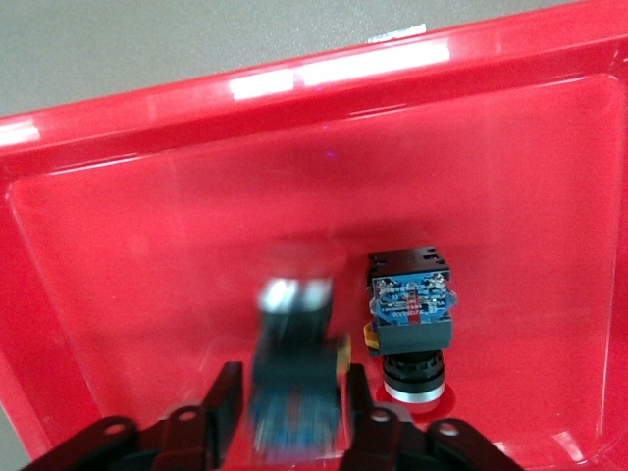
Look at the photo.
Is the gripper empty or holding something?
Holding something

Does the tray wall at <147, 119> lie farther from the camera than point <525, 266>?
No

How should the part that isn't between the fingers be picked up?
Grip its sides gently

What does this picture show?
A black gripper holds a motion-blurred part over a red plastic tray, with a similar black and blue switch-like part with a round end beside it.

